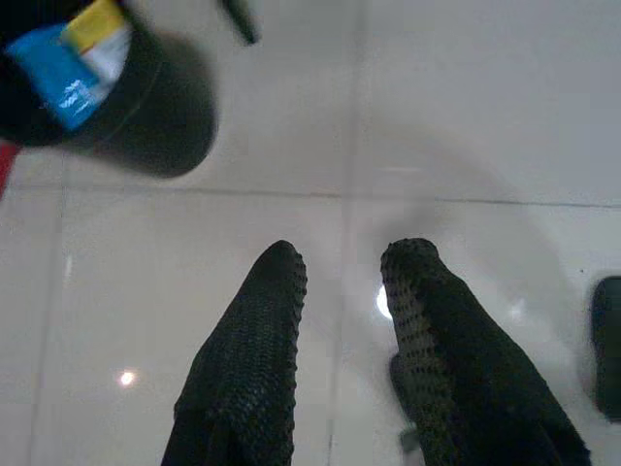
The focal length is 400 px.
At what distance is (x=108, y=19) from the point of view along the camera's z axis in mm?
524

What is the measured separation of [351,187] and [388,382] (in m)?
0.307

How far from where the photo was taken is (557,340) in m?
0.570

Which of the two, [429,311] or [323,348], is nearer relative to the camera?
[429,311]

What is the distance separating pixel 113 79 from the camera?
544 millimetres

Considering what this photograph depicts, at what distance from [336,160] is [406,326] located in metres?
0.589

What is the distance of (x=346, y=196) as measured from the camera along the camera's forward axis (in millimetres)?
643

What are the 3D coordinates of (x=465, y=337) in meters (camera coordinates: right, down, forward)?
(0.024, 0.016, 0.064)

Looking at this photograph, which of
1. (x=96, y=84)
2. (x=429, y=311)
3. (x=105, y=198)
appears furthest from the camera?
(x=105, y=198)

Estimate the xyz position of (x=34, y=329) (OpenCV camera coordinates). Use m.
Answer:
(-0.529, 0.178, 0.748)

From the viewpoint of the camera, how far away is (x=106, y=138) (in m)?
0.506

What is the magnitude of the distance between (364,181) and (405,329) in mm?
572

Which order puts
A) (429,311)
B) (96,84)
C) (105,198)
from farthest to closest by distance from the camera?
(105,198), (96,84), (429,311)

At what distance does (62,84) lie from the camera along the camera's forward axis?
1.747ft

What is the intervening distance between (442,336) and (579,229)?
2.056 ft

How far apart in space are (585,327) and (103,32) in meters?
0.786

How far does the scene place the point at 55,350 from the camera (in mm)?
734

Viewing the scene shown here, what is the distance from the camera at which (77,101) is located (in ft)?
1.761

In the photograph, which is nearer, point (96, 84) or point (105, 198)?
point (96, 84)

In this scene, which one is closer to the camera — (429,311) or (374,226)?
(429,311)

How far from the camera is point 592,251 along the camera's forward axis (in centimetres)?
56.7

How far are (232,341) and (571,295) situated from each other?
0.641 metres

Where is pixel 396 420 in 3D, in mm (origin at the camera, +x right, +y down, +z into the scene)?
(125, 278, 595)
